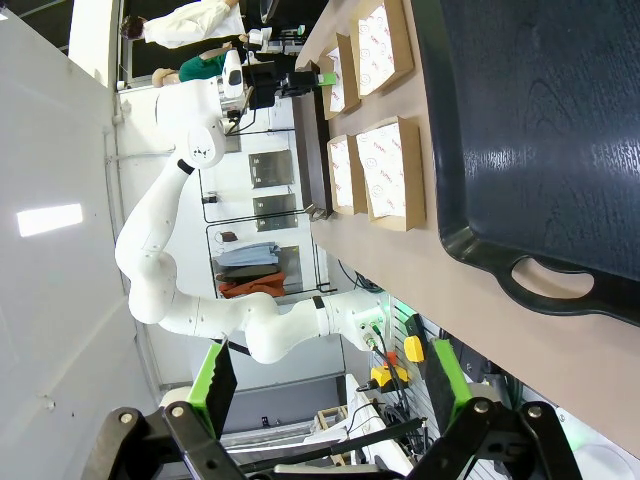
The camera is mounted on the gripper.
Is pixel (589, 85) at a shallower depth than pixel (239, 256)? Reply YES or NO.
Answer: YES
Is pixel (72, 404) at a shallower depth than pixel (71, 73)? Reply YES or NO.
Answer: YES
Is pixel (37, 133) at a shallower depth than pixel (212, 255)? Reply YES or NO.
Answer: YES
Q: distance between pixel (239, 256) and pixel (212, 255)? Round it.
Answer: roughly 0.3 m
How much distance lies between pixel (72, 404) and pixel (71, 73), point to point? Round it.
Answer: Just about 3.1 m.
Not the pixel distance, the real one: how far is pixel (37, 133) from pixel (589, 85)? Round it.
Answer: About 3.3 m apart.
